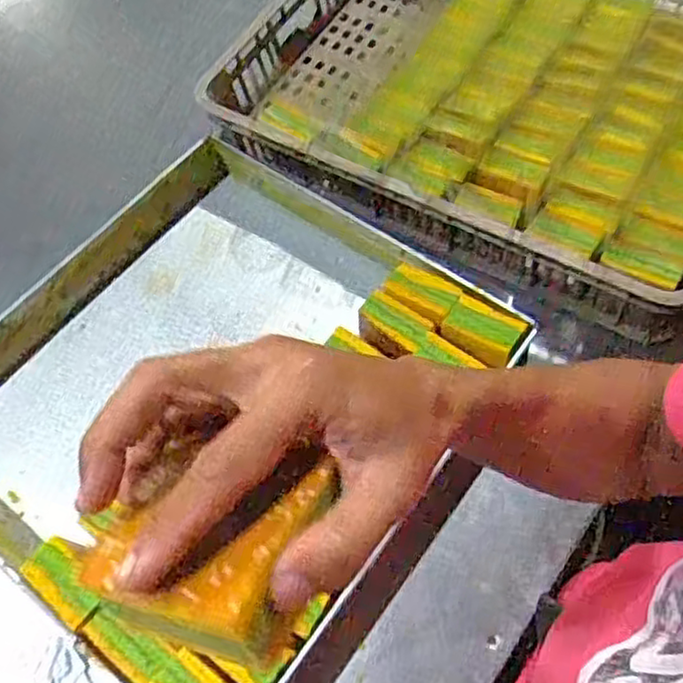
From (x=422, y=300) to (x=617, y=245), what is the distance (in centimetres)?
19.7

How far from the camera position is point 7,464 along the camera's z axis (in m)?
0.740

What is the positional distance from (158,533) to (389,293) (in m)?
0.475

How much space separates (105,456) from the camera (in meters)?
0.254

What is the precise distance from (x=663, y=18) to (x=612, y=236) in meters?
0.333

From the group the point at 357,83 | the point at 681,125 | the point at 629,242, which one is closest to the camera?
the point at 629,242

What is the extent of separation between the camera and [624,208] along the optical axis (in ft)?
2.233

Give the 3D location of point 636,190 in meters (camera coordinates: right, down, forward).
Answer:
(0.304, -0.156, 0.690)

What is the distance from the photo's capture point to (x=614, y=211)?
26.76 inches

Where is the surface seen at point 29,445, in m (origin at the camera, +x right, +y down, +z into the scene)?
(-0.314, 0.103, 0.747)

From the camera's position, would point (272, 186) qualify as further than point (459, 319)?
Yes

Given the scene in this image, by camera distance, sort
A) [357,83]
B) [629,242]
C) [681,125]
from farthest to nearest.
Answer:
1. [357,83]
2. [681,125]
3. [629,242]

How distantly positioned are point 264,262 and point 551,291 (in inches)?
12.77

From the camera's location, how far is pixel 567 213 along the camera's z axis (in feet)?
2.235

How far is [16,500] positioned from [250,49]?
585 mm

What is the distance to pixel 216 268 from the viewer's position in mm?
809

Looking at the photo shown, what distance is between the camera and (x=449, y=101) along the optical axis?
779 mm

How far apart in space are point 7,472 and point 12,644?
16.0cm

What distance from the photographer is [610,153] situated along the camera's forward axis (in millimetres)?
714

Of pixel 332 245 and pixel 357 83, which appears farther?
pixel 357 83

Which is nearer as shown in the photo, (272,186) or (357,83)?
(272,186)

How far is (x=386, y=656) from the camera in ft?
1.995

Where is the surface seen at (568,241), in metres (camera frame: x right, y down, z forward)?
(0.223, -0.098, 0.666)
